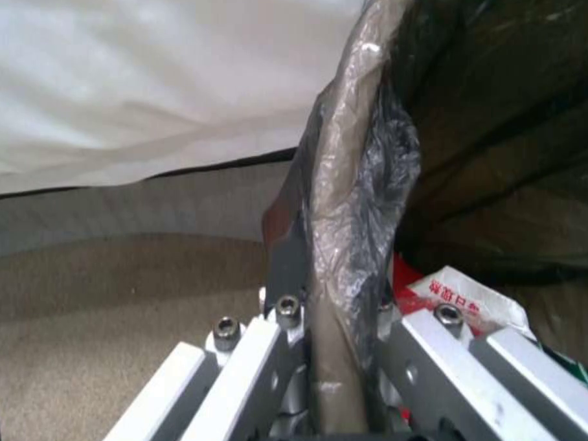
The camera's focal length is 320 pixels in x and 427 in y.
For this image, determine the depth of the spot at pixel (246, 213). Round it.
roughly 0.53 m
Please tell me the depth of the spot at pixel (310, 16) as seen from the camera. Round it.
roughly 0.23 m
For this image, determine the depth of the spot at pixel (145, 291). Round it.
roughly 0.53 m
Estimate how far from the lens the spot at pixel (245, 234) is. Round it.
roughly 0.57 m
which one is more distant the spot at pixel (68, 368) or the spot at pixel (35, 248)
the spot at pixel (35, 248)
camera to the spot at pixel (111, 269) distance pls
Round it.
roughly 0.55 m
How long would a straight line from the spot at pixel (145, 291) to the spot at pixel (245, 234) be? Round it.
roughly 0.19 m
